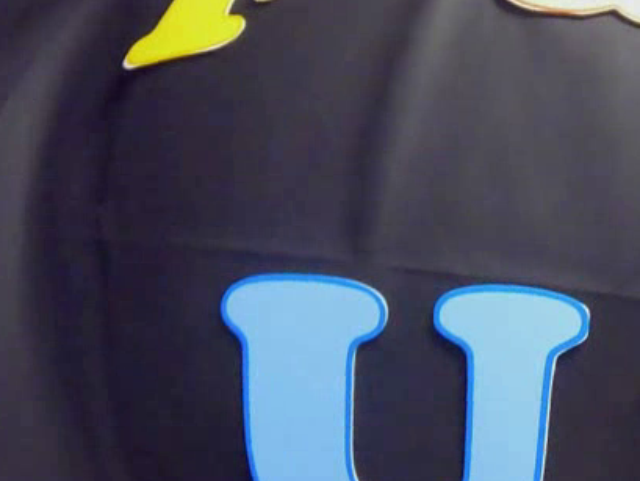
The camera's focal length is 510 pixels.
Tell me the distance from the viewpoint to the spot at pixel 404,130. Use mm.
About 458 mm

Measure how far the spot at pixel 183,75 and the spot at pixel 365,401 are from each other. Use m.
About 0.483 m

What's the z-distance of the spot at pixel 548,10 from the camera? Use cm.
About 45.0 cm

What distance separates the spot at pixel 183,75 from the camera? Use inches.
About 23.1 in

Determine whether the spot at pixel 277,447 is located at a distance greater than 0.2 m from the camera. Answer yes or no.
Yes

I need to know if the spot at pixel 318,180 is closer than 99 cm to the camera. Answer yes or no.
Yes

